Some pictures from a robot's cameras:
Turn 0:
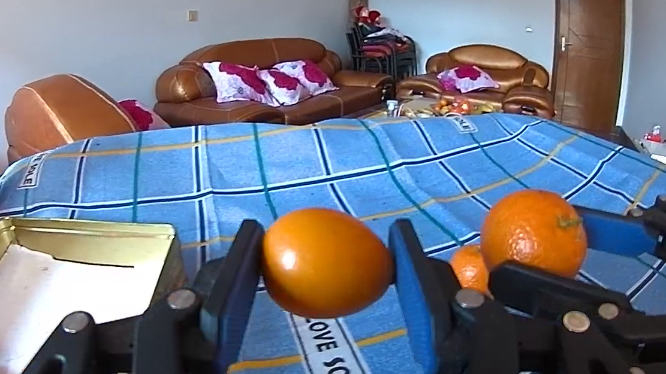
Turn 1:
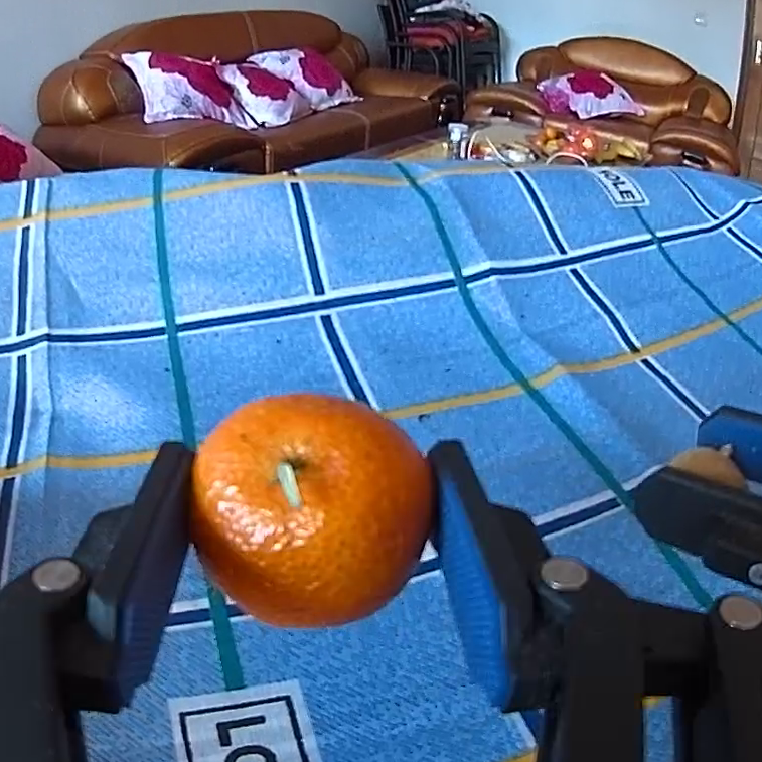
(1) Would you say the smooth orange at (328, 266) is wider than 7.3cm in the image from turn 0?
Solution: No.
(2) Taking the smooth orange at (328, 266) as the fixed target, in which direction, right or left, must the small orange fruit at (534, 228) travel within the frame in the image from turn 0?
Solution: Left.
